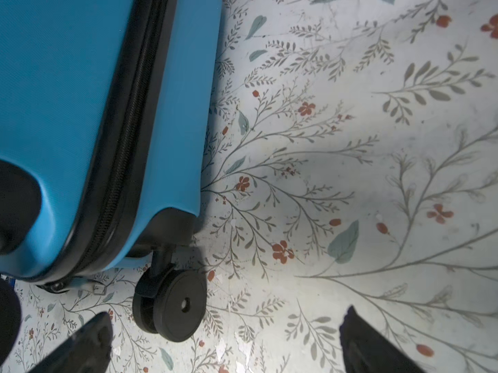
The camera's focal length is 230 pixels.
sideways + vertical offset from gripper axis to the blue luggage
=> Left: 3.6 in, then up: 3.1 in.
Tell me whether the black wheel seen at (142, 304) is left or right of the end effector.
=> Left.
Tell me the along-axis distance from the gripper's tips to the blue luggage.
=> 3.1 in.
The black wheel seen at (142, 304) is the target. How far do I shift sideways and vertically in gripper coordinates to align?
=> Left: 2.8 in, then down: 3.1 in.
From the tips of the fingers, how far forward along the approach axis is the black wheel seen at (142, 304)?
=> 3.0 in.
